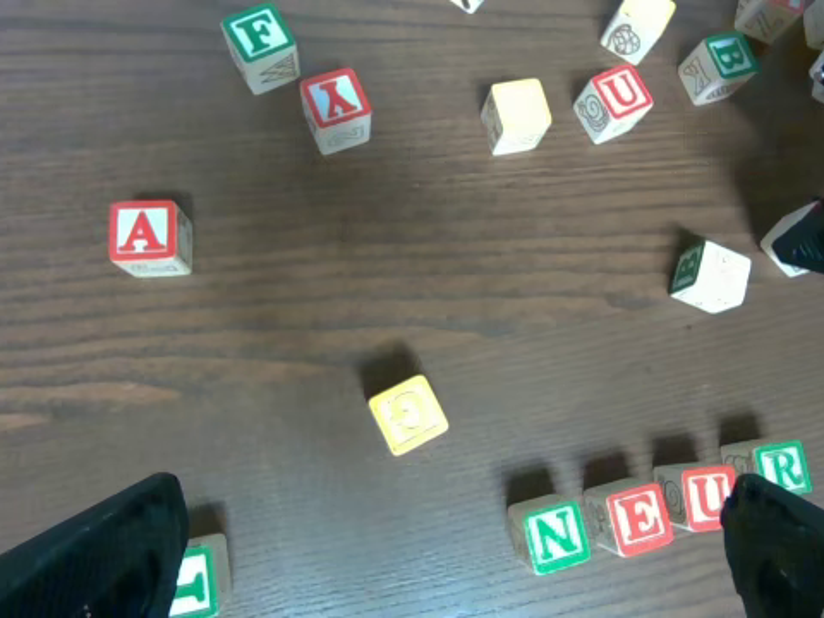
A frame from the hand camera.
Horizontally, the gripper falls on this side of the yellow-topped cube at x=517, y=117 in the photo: left
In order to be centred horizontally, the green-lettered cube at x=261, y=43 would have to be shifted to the right.
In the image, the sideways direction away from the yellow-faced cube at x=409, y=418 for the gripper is right.
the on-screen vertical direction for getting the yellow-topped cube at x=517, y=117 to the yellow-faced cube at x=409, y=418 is down
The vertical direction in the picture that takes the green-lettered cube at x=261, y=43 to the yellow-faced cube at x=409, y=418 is down.
